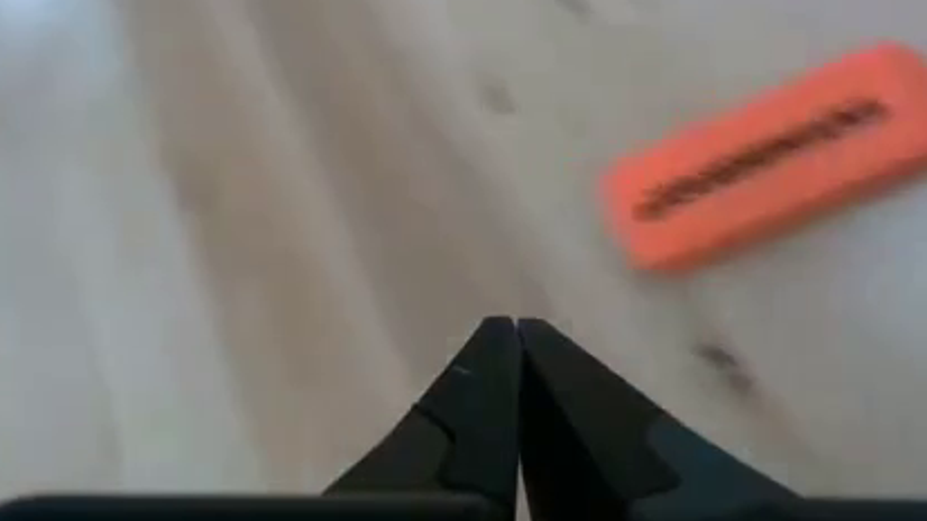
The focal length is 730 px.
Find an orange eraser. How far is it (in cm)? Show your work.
Location: (858, 126)
Edge pixels: (757, 100), (807, 218)
Span in pixels = √((807 - 757)² + (218 - 100)²) = 128 px
Real span ≈ 2.4 cm
Distance from the camera = focal length · real span / span in pixels = 730 · 2.4 / 128 = 13.7 cm
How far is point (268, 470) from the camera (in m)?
0.171
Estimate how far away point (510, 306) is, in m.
0.153
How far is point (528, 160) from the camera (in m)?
0.159
